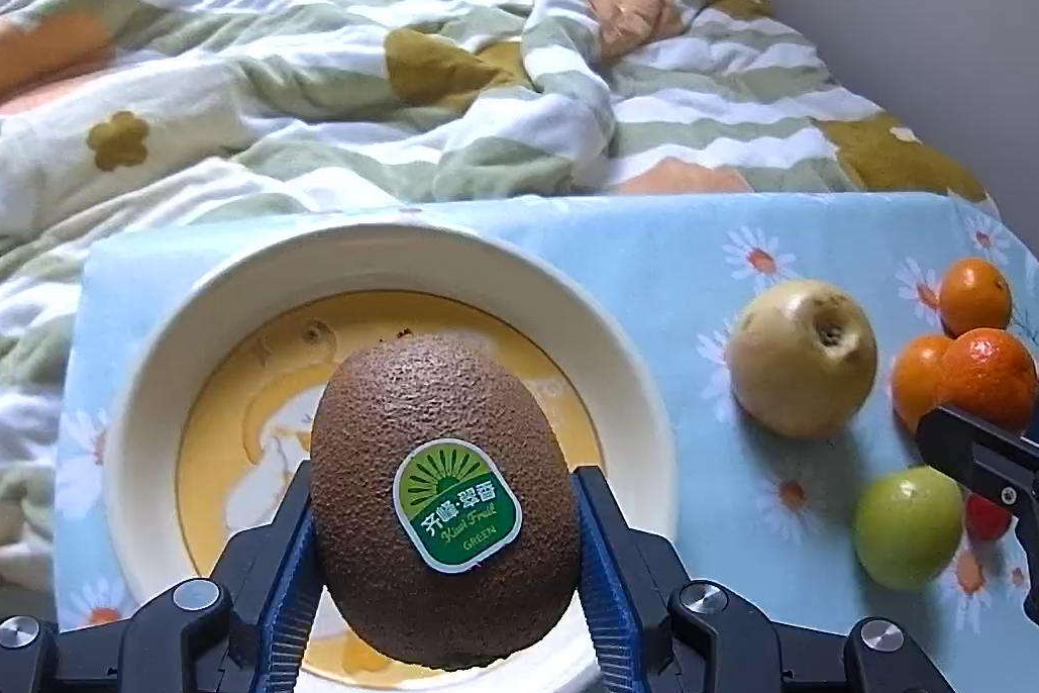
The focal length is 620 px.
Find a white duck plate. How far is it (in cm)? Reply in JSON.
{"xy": [133, 429], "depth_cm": 19.3}
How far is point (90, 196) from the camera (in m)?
0.53
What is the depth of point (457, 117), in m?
0.64
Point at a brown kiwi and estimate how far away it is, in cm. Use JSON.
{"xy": [444, 500], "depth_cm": 9.1}
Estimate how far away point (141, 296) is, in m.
0.26
